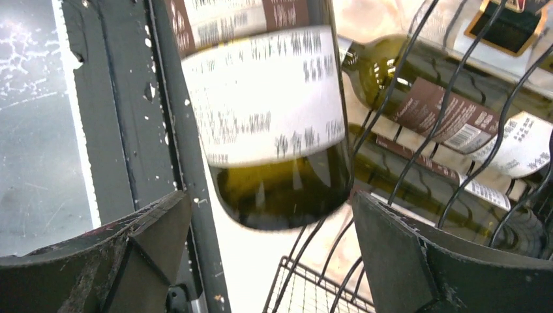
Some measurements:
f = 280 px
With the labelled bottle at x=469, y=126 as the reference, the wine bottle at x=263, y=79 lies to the left in the picture.
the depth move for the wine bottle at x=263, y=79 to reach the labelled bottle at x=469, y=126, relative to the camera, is farther
